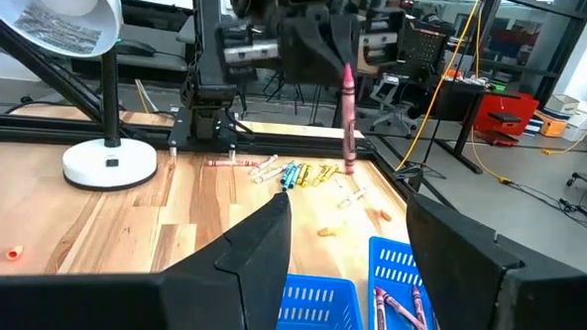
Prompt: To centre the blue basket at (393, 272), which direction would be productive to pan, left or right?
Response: right

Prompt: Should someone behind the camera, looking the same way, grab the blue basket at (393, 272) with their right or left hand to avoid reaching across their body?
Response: right

